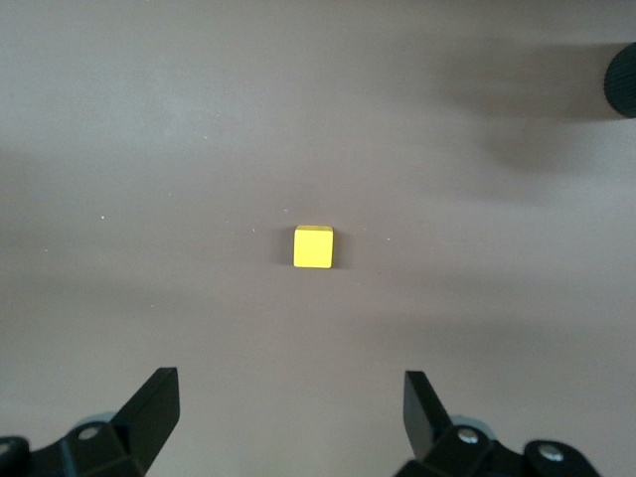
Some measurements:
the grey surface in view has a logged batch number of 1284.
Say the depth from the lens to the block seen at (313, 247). 49.7 cm
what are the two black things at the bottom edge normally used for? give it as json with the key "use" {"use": "gripping and holding objects"}
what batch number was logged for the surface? the logged batch number for the surface is 1284.
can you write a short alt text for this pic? a small yellow cube sits on a plain grey surface, with two black gripper fingers at the bottom and a dark rounded object at the right edge.
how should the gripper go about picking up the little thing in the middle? center the open fingers over it, then close them gently on two opposite sides.
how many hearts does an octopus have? an octopus has three hearts.
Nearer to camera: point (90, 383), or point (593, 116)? point (593, 116)
